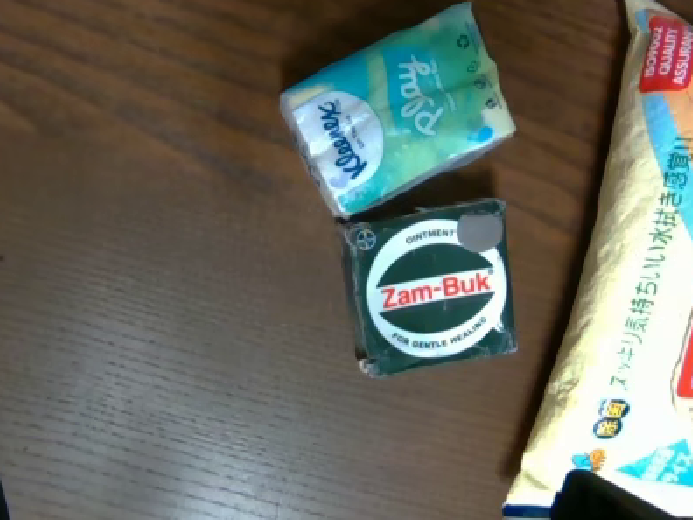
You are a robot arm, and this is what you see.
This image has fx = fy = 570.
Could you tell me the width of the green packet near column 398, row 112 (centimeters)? Approx. 4.9 cm
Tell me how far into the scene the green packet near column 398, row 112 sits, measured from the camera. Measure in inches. Approx. 8.0 in
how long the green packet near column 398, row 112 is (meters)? Approx. 0.076 m
